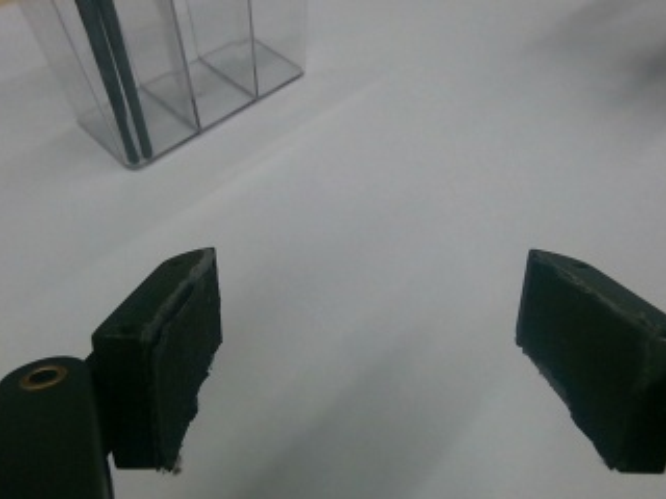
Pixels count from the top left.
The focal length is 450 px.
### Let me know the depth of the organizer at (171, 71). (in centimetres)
Roughly 20.8 centimetres.

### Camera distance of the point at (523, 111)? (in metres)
0.278 metres, roughly.

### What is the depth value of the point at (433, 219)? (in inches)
I'd estimate 8.9 inches.

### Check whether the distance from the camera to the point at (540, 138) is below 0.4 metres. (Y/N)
Y.

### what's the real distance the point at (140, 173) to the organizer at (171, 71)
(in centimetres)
The distance is about 5.5 centimetres.

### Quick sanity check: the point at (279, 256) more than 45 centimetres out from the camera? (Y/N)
N.

